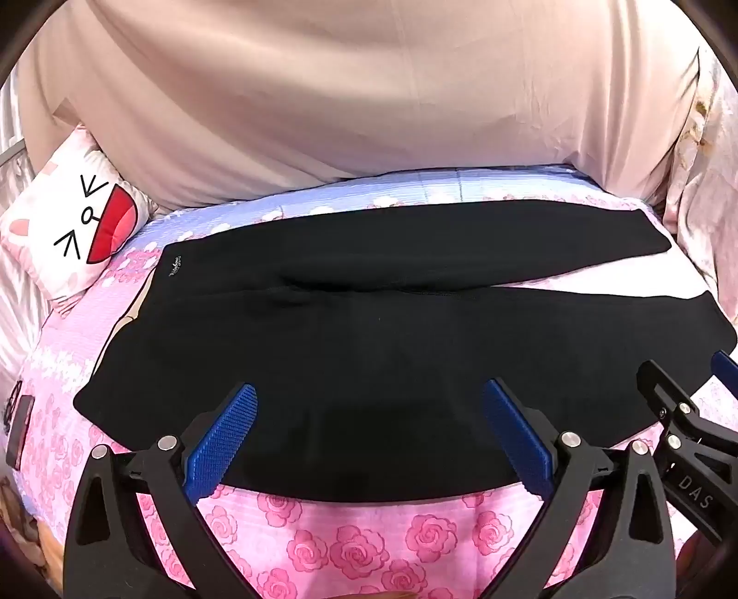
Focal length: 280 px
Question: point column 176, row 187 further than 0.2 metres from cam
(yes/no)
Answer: Yes

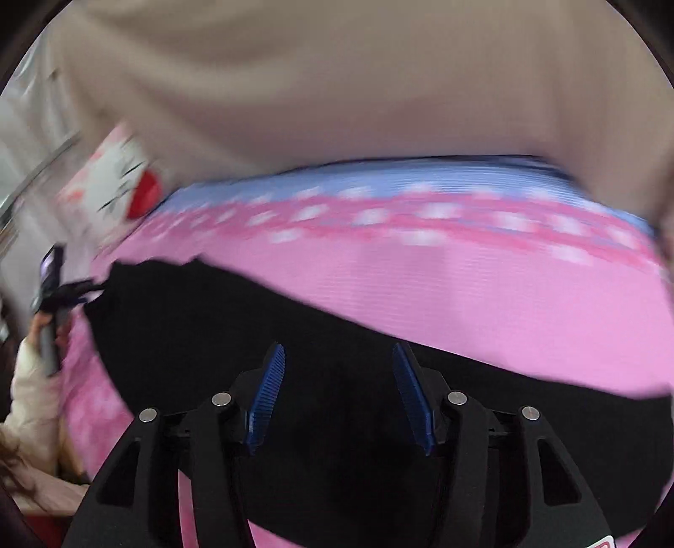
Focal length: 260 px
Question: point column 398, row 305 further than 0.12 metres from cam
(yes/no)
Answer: Yes

